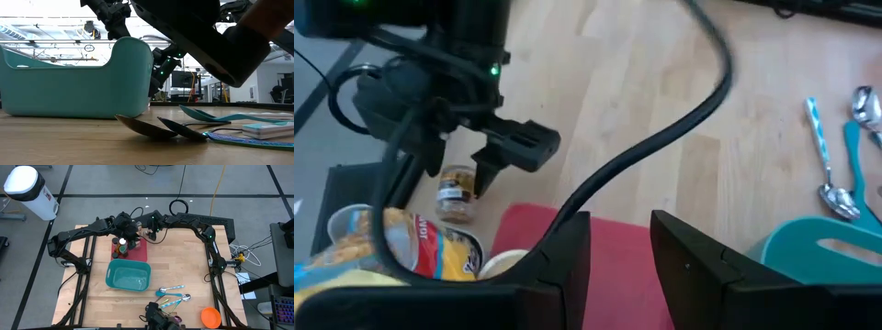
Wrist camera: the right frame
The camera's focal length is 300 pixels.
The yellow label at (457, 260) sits 13.8 cm from the gripper's fingertips.
